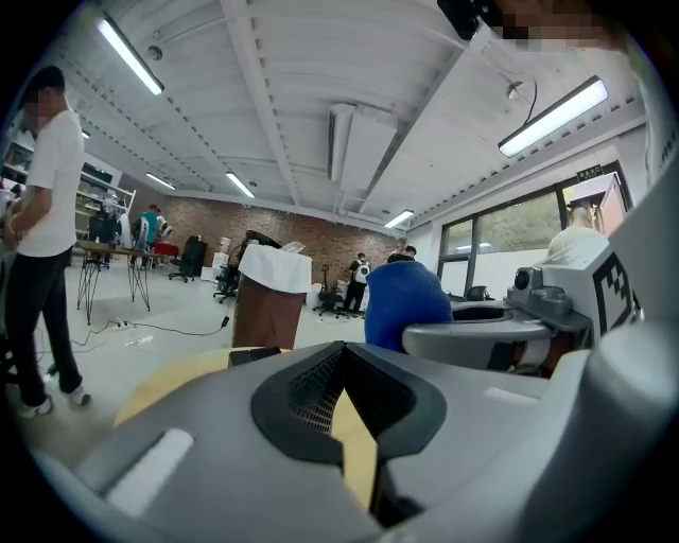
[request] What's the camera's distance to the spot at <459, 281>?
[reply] I'd say 8.9 ft.
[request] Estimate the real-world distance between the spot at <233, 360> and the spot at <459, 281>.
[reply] Roughly 11.6 ft.
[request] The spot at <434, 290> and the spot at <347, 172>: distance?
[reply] 8.8 ft or so.
